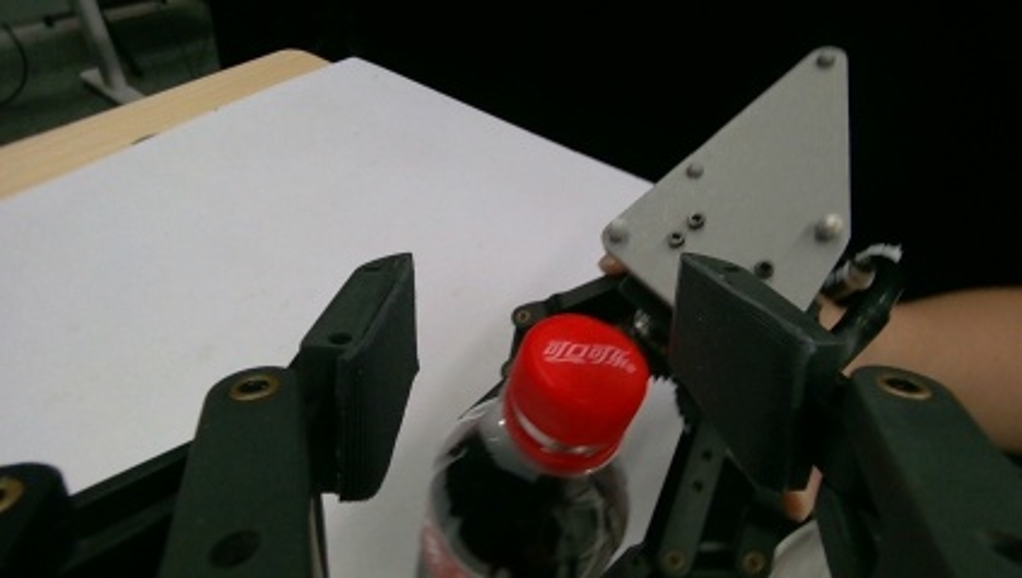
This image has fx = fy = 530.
Operator: Which way does the bottle have to go in the picture to reach the red cap seen at (579, 372)? Up or down?
(A) up
(B) down
Robot: (A) up
Operator: Would a 6 centimetres gap between the fingers be too small for the red cap seen at (579, 372)?
(A) Yes
(B) No
Robot: (B) No
